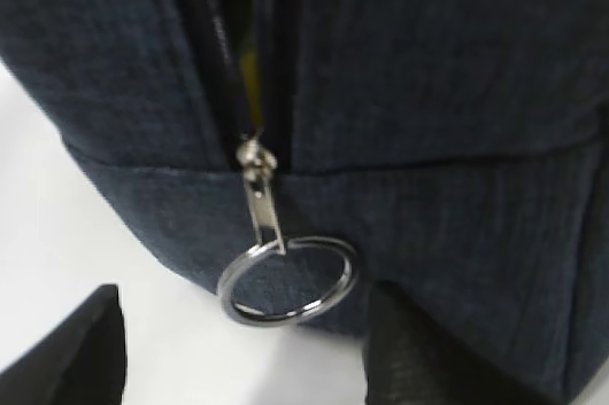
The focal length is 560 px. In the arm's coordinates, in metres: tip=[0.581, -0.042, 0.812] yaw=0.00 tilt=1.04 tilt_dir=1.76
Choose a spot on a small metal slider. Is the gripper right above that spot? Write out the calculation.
Small metal slider: pixel (252, 160)
Spot straight below the gripper: (298, 388)
Gap right in the image ≈ 0.013 m, ignoring height (the point only appears left of the landing spot because of the viewpoint)
Gap up in the image ≈ 0.015 m
Image right, in the arm's axes = (cos(yaw), sin(yaw)) = (cos(0.00), sin(0.00)) = (1.000, 0.000)
Image up, in the arm's axes = (-sin(yaw), cos(yaw)) = (0.000, 1.000)
Move = gap right * image right + gap up * image up = 0.013 * (1.000, 0.000) + 0.015 * (0.000, 1.000) = (0.013, 0.015) m
New position = tip + move = (0.581, -0.042) + (0.013, 0.015) = (0.594, -0.027) m
Distance to move = sqrt(0.013^2 + 0.015^2) = 0.01985 m
Lined up (within 0.02 m)? 0.01985 < 0.02, so yes
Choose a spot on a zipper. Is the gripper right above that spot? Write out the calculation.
Zipper: pixel (226, 52)
Spot straight below the gripper: (298, 388)
Gap right in the image ≈ 0.015 m, ignoring height (the point only appears left of the landing spot because of the viewpoint)
Gap up in the image ≈ 0.019 m
Image right, in the arm's axes = (cos(yaw), sin(yaw)) = (cos(0.00), sin(0.00)) = (1.000, 0.000)
Image up, in the arm's axes = (-sin(yaw), cos(yaw)) = (0.000, 1.000)
Move = gap right * image right + gap up * image up = 0.015 * (1.000, 0.000) + 0.019 * (0.000, 1.000) = (0.015, 0.019) m
New position = tip + move = (0.581, -0.042) + (0.015, 0.019) = (0.596, -0.023) m
Distance to move = sqrt(0.015^2 + 0.019^2) = 0.024 m
Lined up (within 0.02 m)? 0.024 >= 0.02, so no
